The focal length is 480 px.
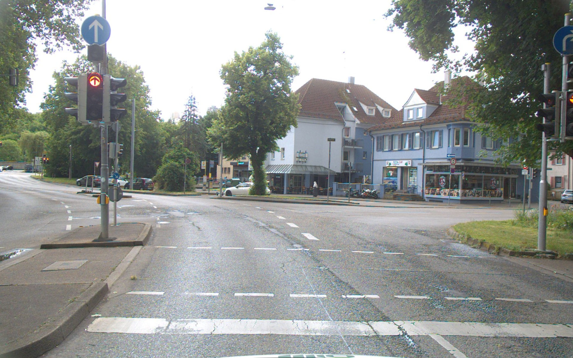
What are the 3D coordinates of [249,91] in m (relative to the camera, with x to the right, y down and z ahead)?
(-2.93, -5.62, 33.52)

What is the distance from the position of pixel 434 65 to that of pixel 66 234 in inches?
546

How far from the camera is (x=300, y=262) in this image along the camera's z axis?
874 cm

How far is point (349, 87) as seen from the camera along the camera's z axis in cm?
6583

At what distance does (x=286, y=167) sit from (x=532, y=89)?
145ft

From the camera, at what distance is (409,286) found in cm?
707

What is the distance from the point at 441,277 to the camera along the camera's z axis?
7.74 meters

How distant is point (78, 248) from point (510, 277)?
27.3ft

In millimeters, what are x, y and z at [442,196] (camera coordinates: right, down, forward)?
(14229, 1797, 45268)

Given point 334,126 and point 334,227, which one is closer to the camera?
point 334,227

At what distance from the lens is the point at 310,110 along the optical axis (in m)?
58.1

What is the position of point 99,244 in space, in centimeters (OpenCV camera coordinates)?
(-401, 136, 1007)

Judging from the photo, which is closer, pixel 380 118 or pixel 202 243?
pixel 202 243

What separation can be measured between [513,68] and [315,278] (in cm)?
1276

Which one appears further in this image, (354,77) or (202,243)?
(354,77)

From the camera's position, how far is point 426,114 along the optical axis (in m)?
48.1

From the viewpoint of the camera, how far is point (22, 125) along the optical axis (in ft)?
171

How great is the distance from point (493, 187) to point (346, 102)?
23.3 m

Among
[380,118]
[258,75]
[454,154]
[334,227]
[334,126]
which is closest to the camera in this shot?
[334,227]

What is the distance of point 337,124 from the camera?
5840cm

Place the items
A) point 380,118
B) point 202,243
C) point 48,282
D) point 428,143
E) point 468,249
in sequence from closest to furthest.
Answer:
point 48,282, point 202,243, point 468,249, point 428,143, point 380,118

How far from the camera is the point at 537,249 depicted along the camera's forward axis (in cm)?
1067

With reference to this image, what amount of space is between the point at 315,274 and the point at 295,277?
1.30 ft
